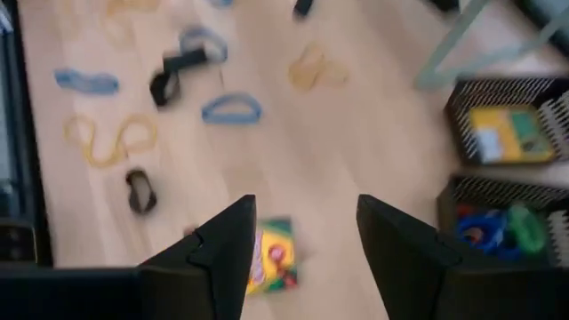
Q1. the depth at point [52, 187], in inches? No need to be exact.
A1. approximately 13 inches

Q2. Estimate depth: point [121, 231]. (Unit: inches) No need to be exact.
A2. approximately 12 inches

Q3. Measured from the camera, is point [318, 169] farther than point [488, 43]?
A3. no

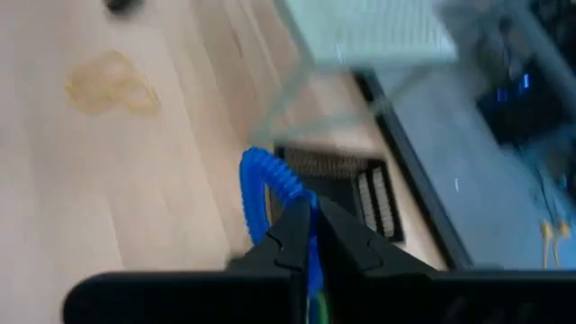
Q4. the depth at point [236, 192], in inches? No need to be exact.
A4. approximately 13 inches

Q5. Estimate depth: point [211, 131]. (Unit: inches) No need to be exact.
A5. approximately 13 inches

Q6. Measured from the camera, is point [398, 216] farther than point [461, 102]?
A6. no

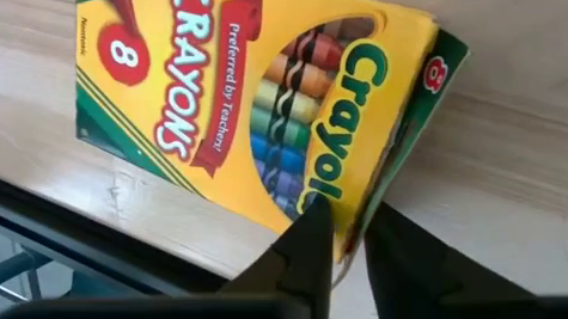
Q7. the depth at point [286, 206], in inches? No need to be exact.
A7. approximately 4 inches

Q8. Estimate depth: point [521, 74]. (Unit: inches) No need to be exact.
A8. approximately 3 inches

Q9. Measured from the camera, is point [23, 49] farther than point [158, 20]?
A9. yes

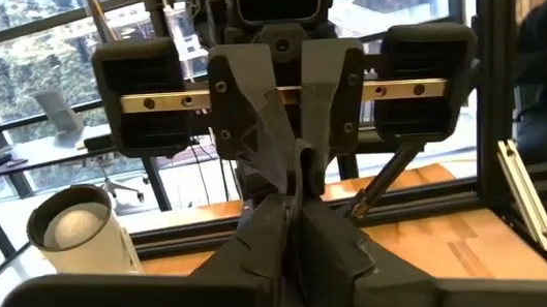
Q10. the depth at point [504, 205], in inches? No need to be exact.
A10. approximately 21 inches

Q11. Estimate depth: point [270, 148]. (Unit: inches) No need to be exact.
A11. approximately 5 inches

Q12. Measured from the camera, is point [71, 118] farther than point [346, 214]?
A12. yes

